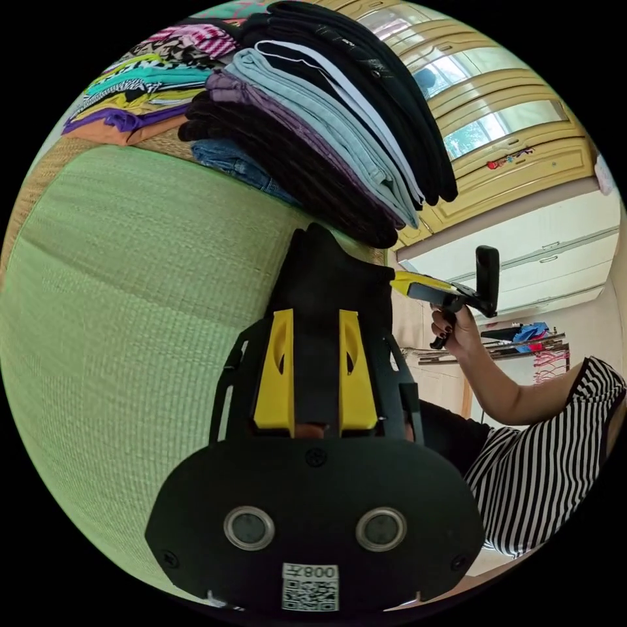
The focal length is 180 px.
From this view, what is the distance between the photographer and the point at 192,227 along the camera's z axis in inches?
6.94

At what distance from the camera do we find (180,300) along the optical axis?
0.164 metres

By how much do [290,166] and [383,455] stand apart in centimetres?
28.2

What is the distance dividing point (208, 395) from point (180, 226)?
0.656 ft

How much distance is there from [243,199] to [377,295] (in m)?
0.246

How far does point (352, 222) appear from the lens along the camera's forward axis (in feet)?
0.873

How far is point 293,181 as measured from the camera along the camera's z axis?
204mm

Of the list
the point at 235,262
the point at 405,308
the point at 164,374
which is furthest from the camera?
the point at 405,308

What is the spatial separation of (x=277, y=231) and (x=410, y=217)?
22.6cm

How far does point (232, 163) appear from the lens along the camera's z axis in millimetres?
184

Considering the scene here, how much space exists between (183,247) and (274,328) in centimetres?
17.1

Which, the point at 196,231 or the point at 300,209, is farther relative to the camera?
the point at 300,209

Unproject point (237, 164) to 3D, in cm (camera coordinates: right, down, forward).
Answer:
(-11.2, -21.5, 18.5)

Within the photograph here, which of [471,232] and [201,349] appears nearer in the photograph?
[201,349]

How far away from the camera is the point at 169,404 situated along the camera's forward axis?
14.0 centimetres

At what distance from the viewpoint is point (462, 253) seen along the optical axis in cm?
110.3

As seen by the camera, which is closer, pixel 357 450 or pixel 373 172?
pixel 357 450

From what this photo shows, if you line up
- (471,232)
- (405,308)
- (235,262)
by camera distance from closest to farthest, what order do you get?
(235,262), (471,232), (405,308)

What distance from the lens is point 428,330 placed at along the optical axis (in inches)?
65.33

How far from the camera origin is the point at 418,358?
4.562 ft

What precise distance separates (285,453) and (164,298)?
0.648ft

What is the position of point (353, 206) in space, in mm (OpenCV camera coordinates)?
(53, -171, 243)

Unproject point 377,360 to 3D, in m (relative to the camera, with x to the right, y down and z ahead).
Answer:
(0.029, 0.020, 0.086)
